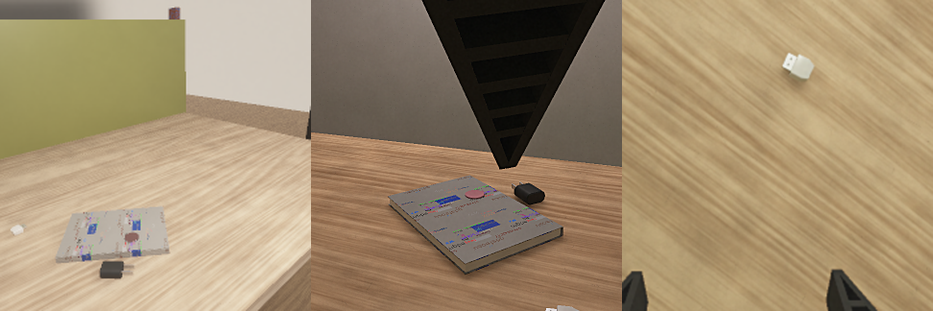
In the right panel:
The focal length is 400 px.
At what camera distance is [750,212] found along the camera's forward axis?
1.180ft

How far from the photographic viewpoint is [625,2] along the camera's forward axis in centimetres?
37.1

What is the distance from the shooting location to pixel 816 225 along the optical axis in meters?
0.369

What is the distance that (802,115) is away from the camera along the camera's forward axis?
0.385 m

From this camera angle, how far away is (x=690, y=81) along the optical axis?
0.370m

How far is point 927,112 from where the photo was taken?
41.0 centimetres

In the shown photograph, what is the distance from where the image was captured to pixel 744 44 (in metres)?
0.386
